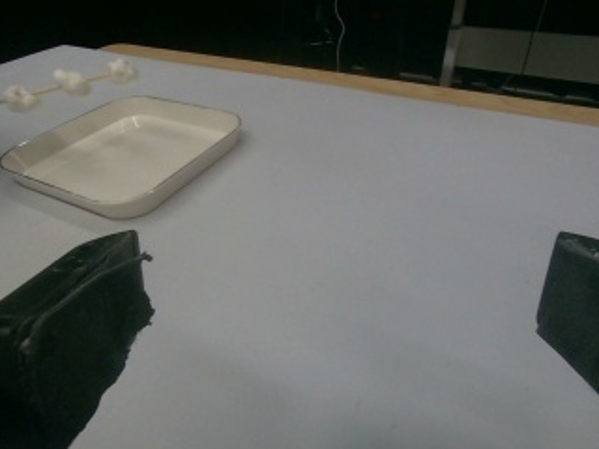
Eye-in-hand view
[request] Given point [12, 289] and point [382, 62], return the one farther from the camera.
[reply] point [382, 62]
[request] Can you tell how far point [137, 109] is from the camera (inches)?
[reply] approx. 15.7 inches
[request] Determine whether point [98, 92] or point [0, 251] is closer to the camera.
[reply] point [0, 251]
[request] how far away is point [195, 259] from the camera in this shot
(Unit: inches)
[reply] approx. 9.5 inches
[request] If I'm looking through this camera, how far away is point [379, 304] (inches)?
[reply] approx. 8.2 inches
